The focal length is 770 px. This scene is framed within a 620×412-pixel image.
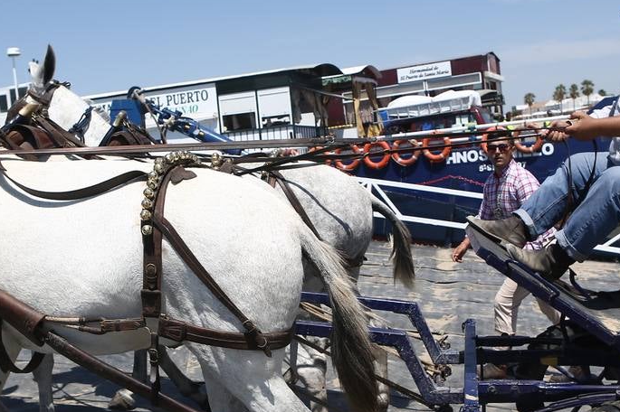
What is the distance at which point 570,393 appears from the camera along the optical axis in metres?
3.65

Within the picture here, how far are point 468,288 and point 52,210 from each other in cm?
619

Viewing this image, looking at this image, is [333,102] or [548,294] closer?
[548,294]

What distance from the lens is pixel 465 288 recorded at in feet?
28.9

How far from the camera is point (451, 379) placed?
20.1 feet

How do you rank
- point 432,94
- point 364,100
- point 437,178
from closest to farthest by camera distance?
point 437,178 < point 364,100 < point 432,94

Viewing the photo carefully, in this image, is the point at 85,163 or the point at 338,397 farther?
the point at 338,397

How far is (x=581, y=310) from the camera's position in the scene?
3.45 metres

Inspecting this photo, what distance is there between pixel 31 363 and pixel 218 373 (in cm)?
120

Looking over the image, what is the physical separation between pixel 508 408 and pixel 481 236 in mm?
2499

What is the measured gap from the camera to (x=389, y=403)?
5.74 metres

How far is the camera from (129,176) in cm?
349

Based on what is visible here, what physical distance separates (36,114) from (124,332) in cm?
234

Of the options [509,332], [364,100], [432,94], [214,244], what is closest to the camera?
[214,244]

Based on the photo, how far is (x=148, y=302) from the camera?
326 centimetres

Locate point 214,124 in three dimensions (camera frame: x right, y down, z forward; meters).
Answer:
(-2.71, -2.31, 21.80)

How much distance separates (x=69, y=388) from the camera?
607 cm

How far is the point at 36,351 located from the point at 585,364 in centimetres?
285

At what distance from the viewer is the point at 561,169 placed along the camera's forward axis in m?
4.00

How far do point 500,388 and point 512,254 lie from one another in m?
0.64

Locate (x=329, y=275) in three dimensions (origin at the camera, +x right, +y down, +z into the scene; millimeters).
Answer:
(89, 323, 3570)

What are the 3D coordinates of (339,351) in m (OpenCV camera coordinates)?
(0.14, 0.69, 3.60)
